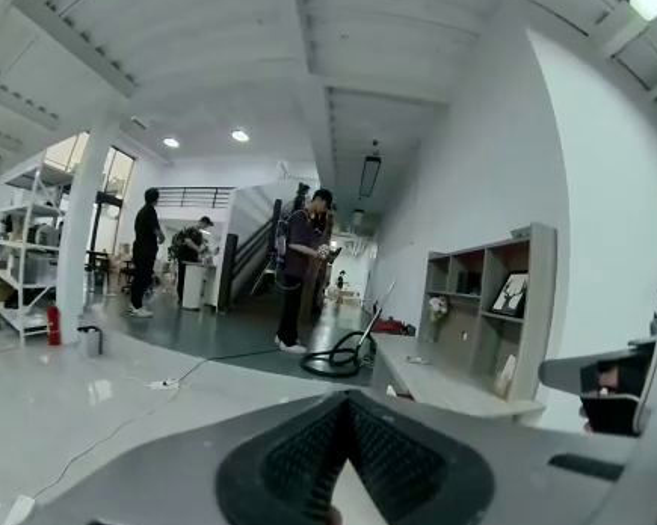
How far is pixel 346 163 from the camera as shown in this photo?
11.186 ft

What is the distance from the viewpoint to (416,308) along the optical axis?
2060mm

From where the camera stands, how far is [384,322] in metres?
2.084

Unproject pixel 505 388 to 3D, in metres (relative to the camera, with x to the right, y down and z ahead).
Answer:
(0.611, 0.430, 0.591)

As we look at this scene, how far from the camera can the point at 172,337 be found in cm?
205.8

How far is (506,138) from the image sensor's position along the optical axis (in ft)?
2.959

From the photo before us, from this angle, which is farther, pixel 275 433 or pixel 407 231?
pixel 407 231

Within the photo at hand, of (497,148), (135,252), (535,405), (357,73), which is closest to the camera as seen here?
(535,405)

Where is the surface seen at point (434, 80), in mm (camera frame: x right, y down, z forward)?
(868, -1572, 1562)

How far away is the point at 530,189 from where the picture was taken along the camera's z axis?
73.6 cm

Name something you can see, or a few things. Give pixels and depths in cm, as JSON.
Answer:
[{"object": "desk", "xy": [437, 385], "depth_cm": 69.2}]

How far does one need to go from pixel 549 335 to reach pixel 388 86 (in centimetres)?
209.9

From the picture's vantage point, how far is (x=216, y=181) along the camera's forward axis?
4.126 meters

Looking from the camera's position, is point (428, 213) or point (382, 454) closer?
point (382, 454)

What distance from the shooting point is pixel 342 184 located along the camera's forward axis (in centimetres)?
413.3

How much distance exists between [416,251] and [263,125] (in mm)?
2651

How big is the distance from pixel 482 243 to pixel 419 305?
3.343 ft

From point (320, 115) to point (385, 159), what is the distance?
129.8 centimetres
